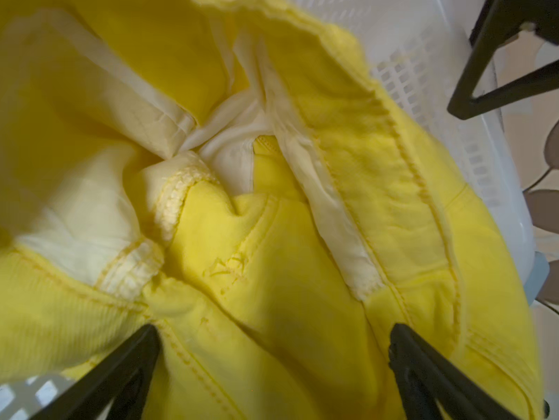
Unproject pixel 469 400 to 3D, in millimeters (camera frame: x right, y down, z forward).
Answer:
(50, 47, 65)

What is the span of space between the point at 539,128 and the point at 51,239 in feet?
2.008

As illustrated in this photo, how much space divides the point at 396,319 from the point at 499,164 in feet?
0.742

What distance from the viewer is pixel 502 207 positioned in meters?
0.256

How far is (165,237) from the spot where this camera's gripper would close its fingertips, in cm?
6.3

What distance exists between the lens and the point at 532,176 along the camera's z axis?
41.7 cm

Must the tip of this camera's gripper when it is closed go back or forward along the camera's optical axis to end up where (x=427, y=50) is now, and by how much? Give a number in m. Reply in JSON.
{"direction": "forward", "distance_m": 0.157}

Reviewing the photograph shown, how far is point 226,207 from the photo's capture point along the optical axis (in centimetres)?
11.2

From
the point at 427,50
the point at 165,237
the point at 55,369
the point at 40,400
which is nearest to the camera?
the point at 55,369

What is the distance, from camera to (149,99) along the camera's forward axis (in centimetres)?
10.6

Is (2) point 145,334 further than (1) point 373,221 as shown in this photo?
No

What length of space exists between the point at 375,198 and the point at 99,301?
115 mm

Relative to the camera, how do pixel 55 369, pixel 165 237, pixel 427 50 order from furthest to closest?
pixel 427 50
pixel 165 237
pixel 55 369

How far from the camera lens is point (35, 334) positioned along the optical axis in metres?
0.075

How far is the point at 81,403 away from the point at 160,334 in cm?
3.2

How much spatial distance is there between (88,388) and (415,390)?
0.105m

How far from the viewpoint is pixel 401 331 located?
9.2 cm

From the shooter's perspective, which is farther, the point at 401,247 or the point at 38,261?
the point at 401,247

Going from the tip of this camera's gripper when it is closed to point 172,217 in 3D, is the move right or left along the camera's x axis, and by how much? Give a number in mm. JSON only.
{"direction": "left", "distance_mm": 47}

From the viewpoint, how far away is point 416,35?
0.841ft

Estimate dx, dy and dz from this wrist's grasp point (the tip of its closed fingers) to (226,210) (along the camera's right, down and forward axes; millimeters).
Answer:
(-21, -49, 15)

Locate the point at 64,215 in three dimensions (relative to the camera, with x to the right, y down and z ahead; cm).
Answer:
(-8.0, 0.2, 8.3)

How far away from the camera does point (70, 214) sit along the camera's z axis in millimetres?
84

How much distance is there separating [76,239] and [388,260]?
0.131 m

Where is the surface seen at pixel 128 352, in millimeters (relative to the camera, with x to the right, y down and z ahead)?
(-52, 45, 78)

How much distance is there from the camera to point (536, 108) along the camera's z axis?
1.306 ft

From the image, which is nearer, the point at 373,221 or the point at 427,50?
the point at 373,221
